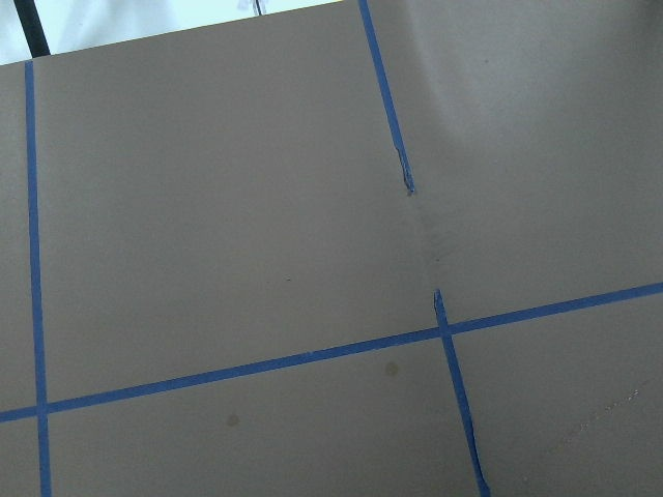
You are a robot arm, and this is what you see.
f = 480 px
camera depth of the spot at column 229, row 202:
518 mm.
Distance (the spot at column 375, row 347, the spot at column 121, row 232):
293 mm.
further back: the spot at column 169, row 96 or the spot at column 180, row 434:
The spot at column 169, row 96.
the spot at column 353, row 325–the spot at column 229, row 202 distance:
187 mm.
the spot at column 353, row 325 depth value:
481 mm.
